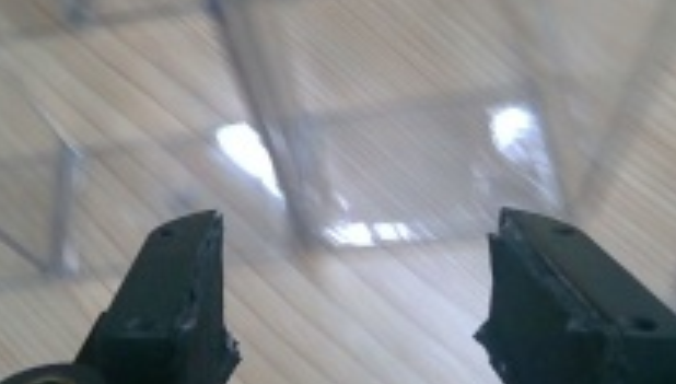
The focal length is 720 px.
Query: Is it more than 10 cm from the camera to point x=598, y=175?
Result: Yep.
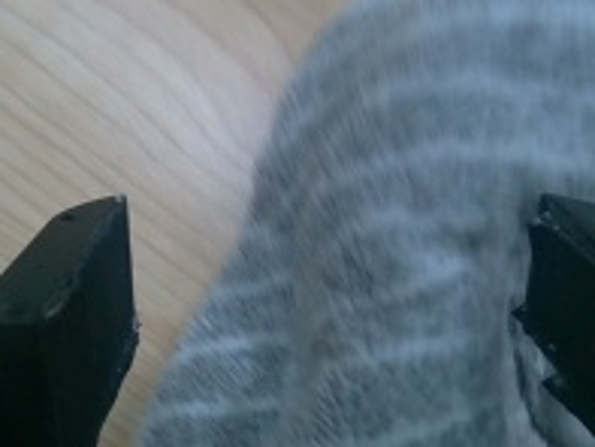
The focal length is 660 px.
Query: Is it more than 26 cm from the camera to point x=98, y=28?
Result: Nope.
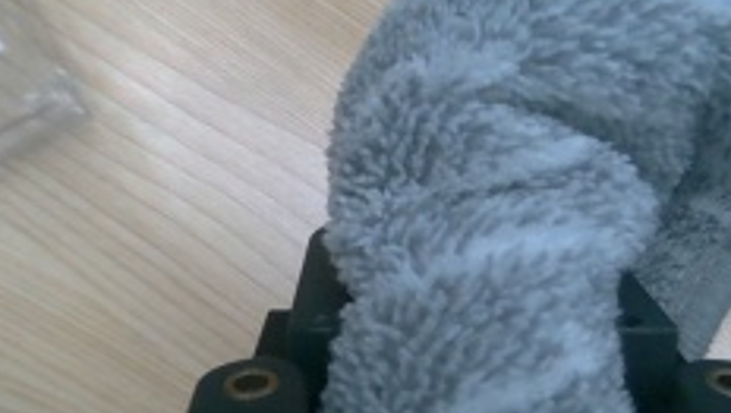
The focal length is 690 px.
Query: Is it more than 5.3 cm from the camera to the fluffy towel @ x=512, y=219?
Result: Yep.
